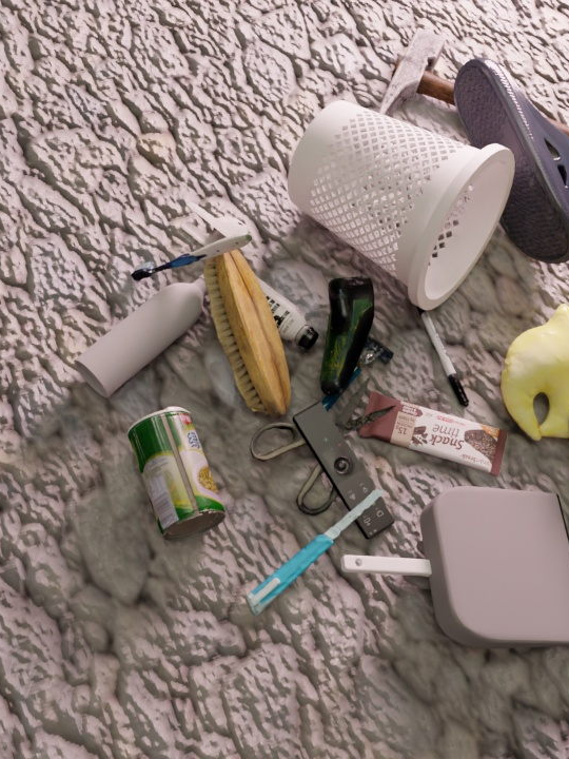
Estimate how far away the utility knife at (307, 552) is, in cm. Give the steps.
Edges: (249, 607), (377, 489)
True span parallel to the image plane: about 17.6 cm
Span in pixels = sqrt((377 - 249)^2 + (607 - 489)^2) = 174 px
Focal length: about 970 px
Depth = focal length * true span / span in pixels = 970 * 17.6 / 174 = 98.1 cm
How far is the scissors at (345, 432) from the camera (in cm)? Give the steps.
Edges: (253, 457), (363, 369)
True span parallel to the image plane: about 15.1 cm
Span in pixels = sqrt((363 - 253)^2 + (457 - 369)^2) = 141 px
Depth = focal length * true span / span in pixels = 970 * 15.1 / 141 = 103.9 cm
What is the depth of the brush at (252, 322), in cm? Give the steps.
Edges: (223, 252), (276, 417)
True span parallel to the image plane: about 18.6 cm
Span in pixels = sqrt((276 - 223)^2 + (417 - 252)^2) = 173 px
Depth = focal length * true span / span in pixels = 970 * 18.6 / 173 = 104.3 cm
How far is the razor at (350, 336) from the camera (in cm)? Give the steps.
Edges: (351, 277), (341, 393)
True span parallel to the image plane: about 12.8 cm
Span in pixels = sqrt((351 - 341)^2 + (393 - 277)^2) = 116 px
Depth = focal length * true span / span in pixels = 970 * 12.8 / 116 = 107.0 cm
